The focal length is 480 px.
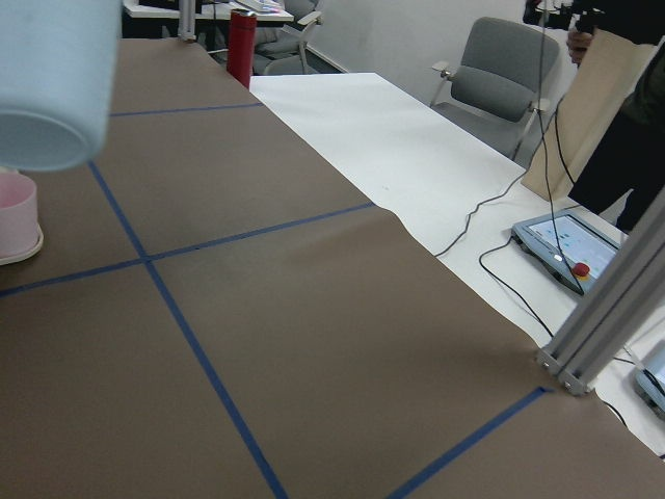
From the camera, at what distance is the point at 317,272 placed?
2.217ft

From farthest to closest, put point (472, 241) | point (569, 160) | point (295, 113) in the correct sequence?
1. point (295, 113)
2. point (569, 160)
3. point (472, 241)

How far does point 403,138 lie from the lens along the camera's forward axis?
134.2 centimetres

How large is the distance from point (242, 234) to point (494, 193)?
0.739m

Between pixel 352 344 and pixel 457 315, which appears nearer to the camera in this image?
pixel 352 344

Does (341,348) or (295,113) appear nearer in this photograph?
(341,348)

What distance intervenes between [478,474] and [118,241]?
518 millimetres

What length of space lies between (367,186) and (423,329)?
0.528m

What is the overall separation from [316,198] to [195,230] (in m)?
0.222

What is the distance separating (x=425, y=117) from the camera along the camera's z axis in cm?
149.4

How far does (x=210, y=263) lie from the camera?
643mm

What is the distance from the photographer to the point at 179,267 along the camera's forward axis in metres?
0.626

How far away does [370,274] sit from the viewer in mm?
696

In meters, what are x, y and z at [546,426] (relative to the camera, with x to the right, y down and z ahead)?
(0.245, 0.206, 0.553)

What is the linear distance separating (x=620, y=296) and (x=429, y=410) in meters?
0.241

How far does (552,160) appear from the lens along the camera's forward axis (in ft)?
3.919

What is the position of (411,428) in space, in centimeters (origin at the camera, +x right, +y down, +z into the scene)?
(8.4, 19.3, 51.4)

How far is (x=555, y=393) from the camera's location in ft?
1.939

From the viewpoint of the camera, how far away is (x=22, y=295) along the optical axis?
53.9cm

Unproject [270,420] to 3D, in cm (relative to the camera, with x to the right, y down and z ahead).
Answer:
(-6.4, 17.5, 48.7)

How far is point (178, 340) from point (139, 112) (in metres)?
0.569

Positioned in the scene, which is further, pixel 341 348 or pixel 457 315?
pixel 457 315

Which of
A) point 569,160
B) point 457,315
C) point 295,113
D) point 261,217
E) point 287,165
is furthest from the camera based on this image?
point 295,113
